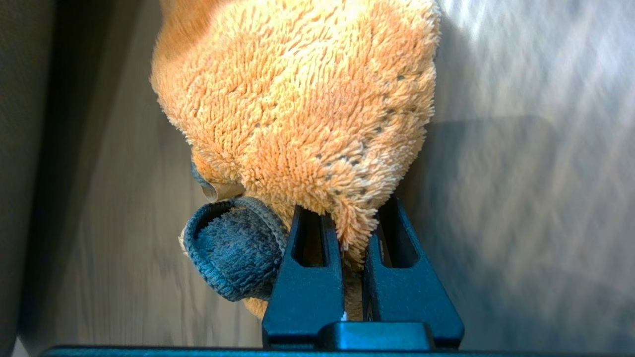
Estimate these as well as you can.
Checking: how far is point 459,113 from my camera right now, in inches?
5.2 in
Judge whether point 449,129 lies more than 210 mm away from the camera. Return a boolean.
false
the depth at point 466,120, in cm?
13.1 cm
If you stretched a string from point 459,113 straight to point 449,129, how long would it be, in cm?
0.7 cm
